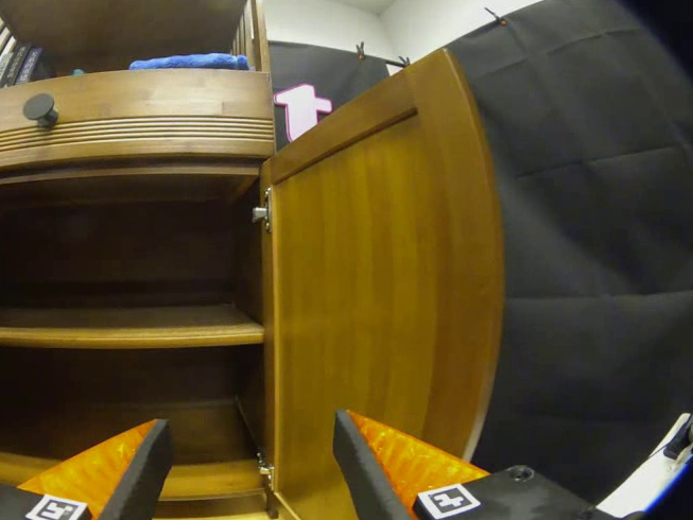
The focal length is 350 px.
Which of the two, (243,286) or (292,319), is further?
(243,286)

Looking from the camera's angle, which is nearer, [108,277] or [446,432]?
[446,432]

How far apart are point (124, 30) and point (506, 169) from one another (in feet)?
3.489

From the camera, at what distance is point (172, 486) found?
15.42 inches

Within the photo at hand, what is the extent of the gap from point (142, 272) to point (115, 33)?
653 mm

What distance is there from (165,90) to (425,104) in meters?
0.338

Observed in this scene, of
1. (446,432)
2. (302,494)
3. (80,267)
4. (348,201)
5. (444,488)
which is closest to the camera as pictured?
(444,488)

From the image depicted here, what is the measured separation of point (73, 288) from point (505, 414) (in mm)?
1179

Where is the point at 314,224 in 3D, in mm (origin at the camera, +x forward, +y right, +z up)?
(303, -28, 36)

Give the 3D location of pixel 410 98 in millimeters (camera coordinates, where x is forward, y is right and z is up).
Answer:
(185, 46, 109)

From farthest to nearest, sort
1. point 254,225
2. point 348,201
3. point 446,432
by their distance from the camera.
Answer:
point 254,225
point 348,201
point 446,432

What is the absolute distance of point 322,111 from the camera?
3.581 ft

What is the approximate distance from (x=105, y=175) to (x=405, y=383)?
399mm

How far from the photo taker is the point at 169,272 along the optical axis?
690mm

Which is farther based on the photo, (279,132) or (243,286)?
(279,132)

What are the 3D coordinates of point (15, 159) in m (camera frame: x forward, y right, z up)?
(0.237, -0.366, 0.147)

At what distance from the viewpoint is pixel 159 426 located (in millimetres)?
114

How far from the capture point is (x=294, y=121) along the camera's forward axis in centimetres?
102.8

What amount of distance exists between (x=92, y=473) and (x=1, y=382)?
2.707 feet

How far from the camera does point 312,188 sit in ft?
0.993

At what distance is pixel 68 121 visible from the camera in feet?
0.893

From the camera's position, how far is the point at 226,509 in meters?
0.434

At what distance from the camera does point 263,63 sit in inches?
17.10
